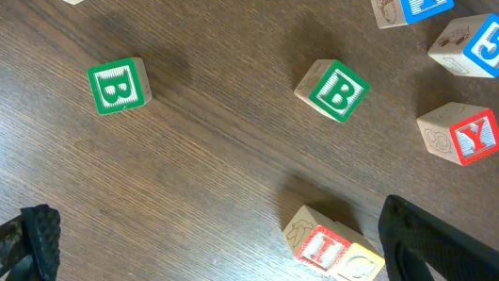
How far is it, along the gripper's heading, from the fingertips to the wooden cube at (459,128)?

about 0.104 meters

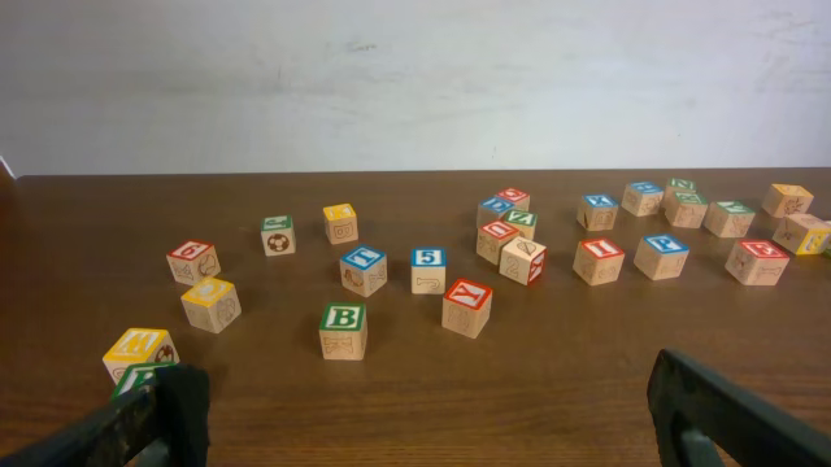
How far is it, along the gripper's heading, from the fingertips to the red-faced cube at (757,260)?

about 0.256 meters

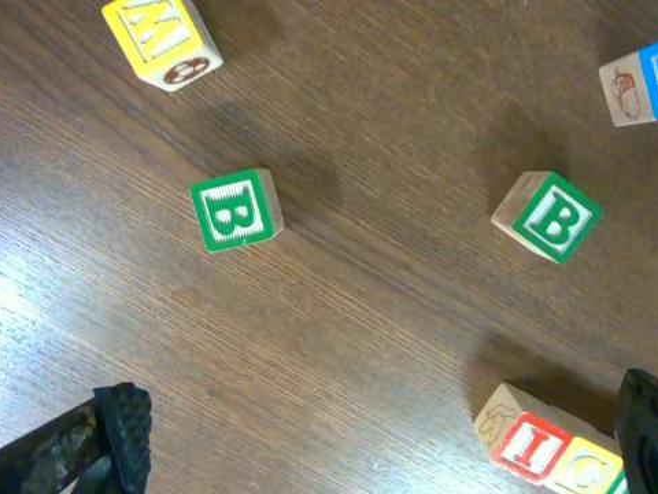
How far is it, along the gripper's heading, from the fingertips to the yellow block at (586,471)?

about 0.073 meters

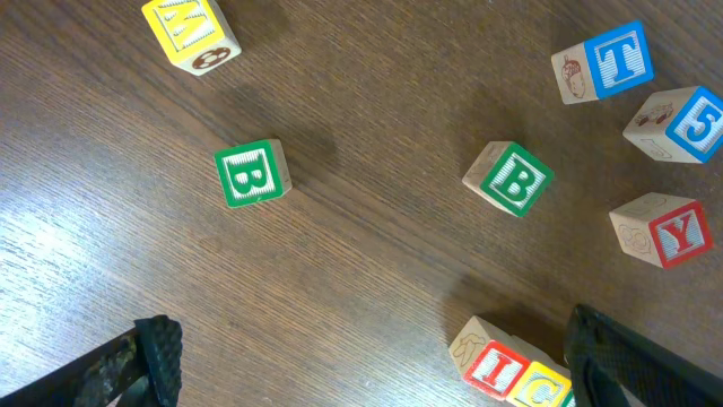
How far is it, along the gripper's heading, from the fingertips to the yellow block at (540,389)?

about 0.073 meters

